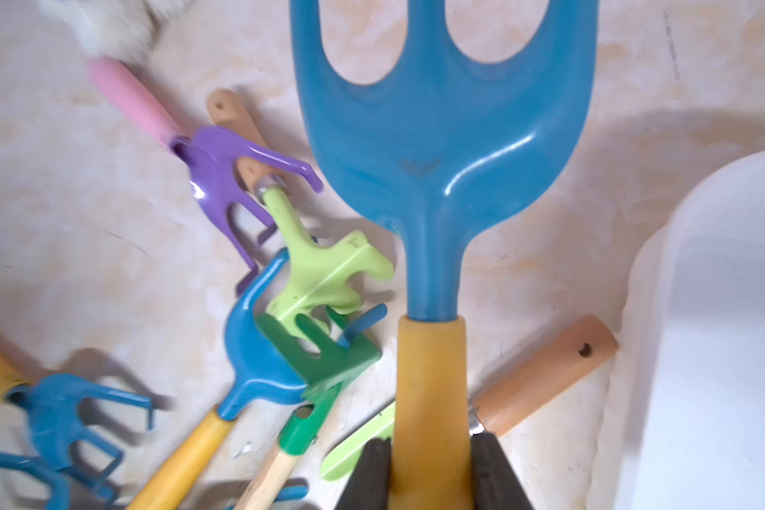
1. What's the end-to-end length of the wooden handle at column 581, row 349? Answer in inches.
3.1 inches
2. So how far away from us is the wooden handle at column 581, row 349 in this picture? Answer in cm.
17.5 centimeters
